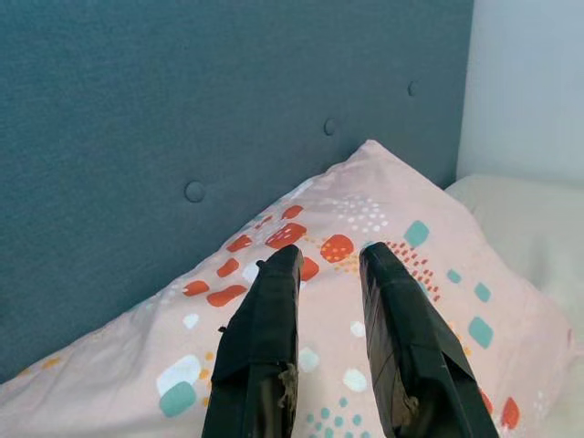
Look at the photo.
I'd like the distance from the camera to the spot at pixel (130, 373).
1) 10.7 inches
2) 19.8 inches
1)
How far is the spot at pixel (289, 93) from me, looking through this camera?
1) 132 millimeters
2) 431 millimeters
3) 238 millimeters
2)
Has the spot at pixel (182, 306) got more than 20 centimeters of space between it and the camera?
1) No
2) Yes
2)
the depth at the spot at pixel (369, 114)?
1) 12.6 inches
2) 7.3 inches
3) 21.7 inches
3)
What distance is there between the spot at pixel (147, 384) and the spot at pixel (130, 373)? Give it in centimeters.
1.7 centimeters
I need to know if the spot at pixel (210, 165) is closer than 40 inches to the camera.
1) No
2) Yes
2)
